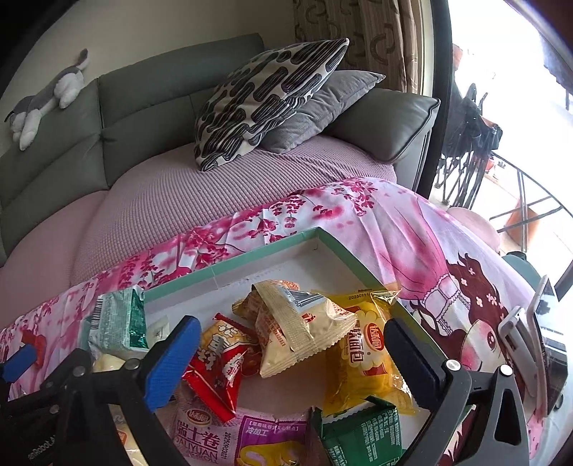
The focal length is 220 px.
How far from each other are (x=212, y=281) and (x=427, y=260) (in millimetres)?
241

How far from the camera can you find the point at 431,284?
200mm

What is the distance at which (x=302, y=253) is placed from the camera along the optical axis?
0.24m

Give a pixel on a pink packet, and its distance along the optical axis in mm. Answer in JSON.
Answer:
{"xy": [222, 433], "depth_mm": 93}

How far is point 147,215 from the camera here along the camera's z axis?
32.9 cm

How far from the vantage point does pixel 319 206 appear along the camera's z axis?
0.32 metres

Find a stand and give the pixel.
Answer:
(518, 345)

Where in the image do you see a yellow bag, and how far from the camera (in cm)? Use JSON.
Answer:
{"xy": [369, 358], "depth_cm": 11.6}

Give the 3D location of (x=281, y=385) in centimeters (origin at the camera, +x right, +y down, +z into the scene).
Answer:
(-0.7, 10.1, 14.7)

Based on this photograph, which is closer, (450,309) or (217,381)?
(217,381)

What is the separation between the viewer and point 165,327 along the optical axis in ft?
0.59

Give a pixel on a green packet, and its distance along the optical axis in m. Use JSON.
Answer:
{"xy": [362, 433], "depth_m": 0.076}

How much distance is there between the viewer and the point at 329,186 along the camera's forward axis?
0.36 meters

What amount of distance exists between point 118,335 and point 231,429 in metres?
0.11

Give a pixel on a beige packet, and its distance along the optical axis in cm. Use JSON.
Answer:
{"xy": [301, 329], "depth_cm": 12.0}

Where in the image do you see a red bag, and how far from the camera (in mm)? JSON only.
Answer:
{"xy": [218, 362], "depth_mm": 120}

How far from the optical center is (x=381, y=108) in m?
0.46

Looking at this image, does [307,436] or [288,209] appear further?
[288,209]

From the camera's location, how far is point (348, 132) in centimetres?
50.8

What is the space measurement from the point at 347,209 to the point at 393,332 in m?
0.24

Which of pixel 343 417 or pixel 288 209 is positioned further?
pixel 288 209

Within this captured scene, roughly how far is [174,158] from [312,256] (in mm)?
524

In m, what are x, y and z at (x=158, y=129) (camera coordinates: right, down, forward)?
(-0.482, -0.451, 0.603)
